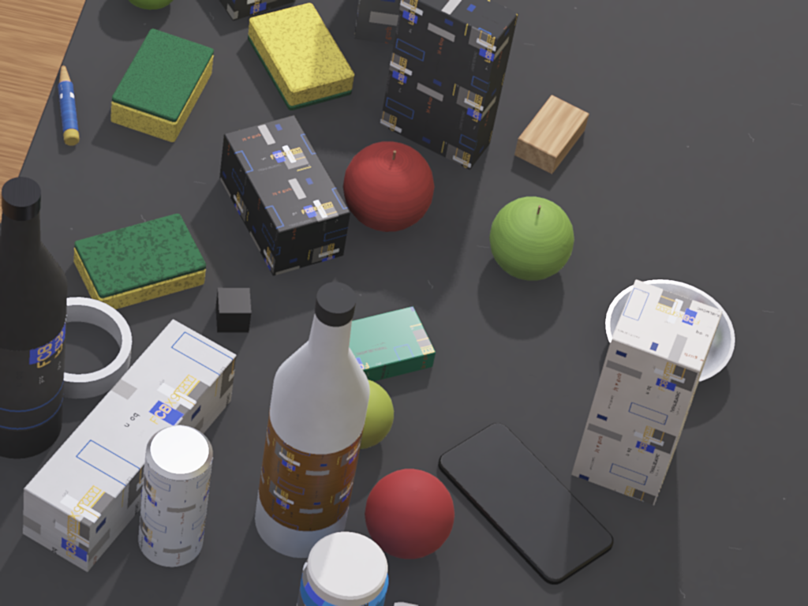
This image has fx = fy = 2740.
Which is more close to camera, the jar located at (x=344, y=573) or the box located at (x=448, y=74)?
jar
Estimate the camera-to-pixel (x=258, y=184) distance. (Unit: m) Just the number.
2.4
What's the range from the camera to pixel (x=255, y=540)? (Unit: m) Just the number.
2.3
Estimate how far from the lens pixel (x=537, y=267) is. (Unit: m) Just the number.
2.4
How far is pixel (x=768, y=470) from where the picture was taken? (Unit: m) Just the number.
2.4
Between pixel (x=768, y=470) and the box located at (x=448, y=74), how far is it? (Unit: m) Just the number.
0.5
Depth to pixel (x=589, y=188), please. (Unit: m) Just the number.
2.6
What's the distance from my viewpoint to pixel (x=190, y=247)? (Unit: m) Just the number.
2.4
